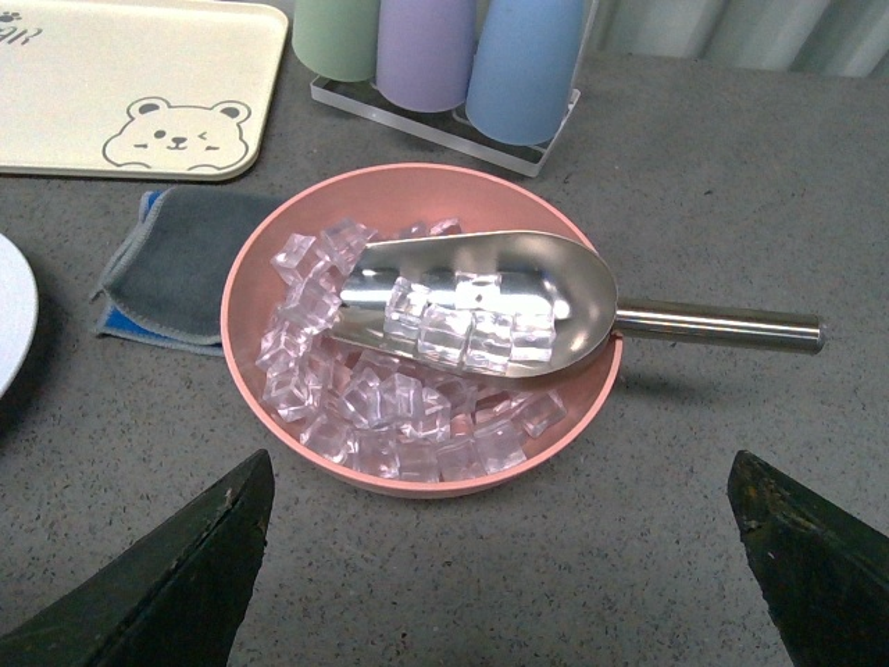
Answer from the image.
(1) I need to know whether the plate at pixel (17, 278) is less than 0.2 m from the hand's fingertips.
Solution: no
